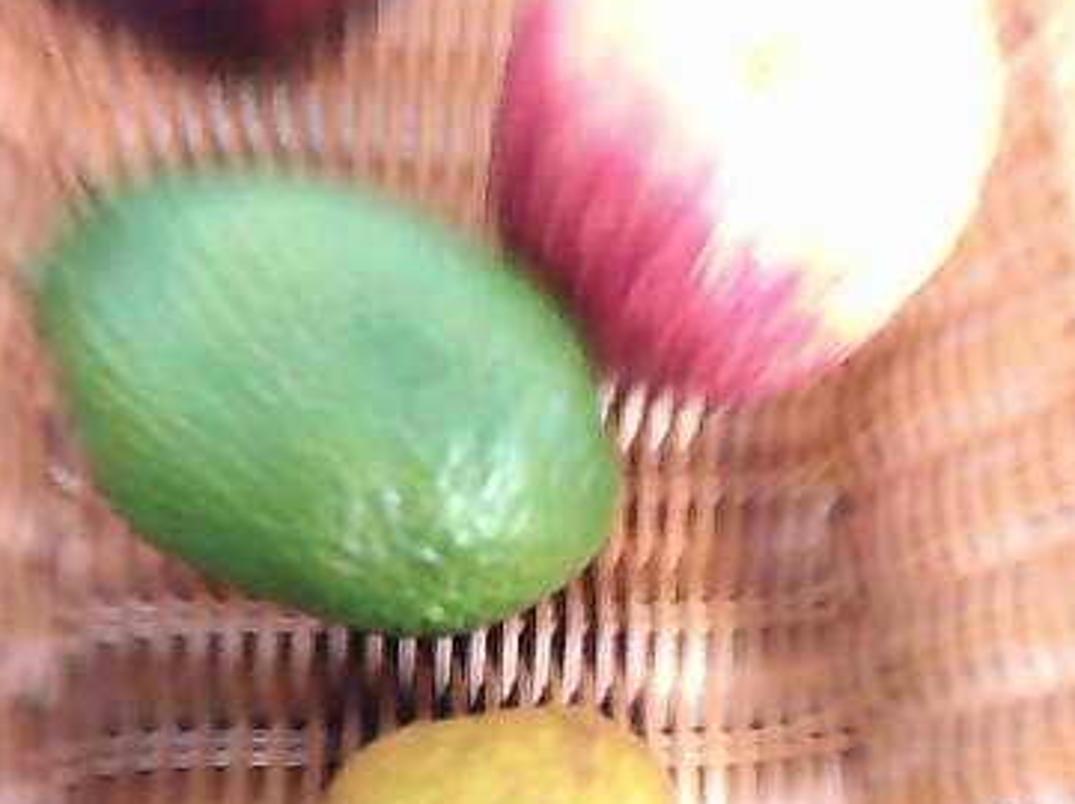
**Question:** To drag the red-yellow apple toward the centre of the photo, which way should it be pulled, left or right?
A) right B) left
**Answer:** B) left

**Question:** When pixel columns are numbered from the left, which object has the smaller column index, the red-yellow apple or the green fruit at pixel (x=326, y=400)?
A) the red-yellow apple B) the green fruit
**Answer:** B) the green fruit

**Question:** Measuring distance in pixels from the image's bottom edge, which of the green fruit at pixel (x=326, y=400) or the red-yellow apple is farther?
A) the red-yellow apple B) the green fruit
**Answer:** A) the red-yellow apple

